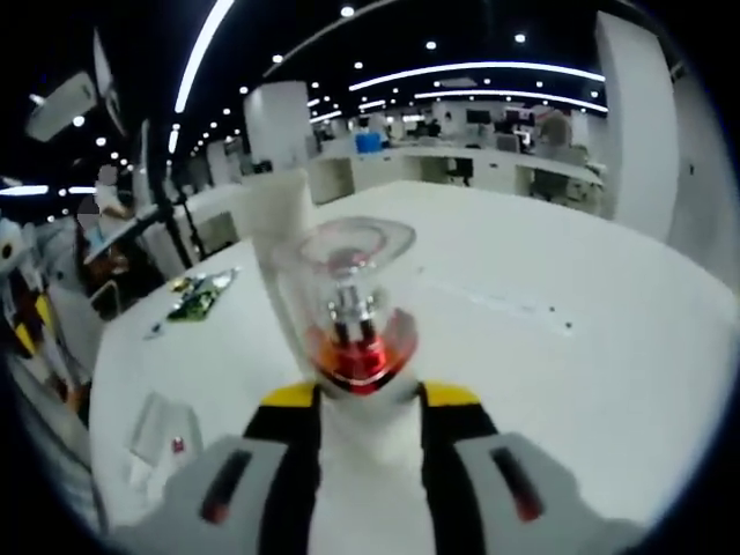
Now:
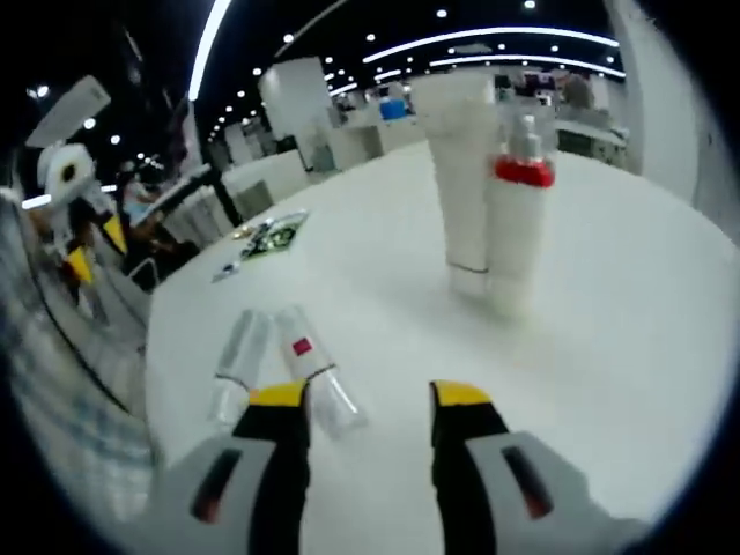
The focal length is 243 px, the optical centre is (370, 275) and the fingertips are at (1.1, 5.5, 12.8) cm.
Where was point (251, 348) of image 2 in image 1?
[152, 430]
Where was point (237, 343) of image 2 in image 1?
[142, 425]
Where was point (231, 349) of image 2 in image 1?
[138, 429]
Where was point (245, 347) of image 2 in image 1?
[147, 430]
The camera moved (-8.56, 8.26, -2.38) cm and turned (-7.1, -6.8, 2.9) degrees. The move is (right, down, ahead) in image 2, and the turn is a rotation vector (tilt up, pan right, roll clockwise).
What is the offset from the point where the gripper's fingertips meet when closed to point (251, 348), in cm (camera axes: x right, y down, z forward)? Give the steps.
Same point in image 1: (152, 430)
Lens distortion: too large to triangulate
Depth ≈ 19.3 cm
Right of the camera ≈ -10.7 cm
Down from the camera ≈ 6.6 cm
Offset = (right, down, depth) − fingertips = (-10.7, 6.6, 19.3) − (1.1, 5.5, 12.8) = (-11.8, 1.1, 6.5) cm
Between the fingers? no
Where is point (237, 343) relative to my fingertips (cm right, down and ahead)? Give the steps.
Same point in image 1: (142, 425)
Lens distortion: too large to triangulate
Depth ≈ 18.9 cm
Right of the camera ≈ -12.0 cm
Down from the camera ≈ 6.2 cm
Offset = (right, down, depth) − fingertips = (-12.0, 6.2, 18.9) − (1.1, 5.5, 12.8) = (-13.1, 0.7, 6.1) cm
Between the fingers? no
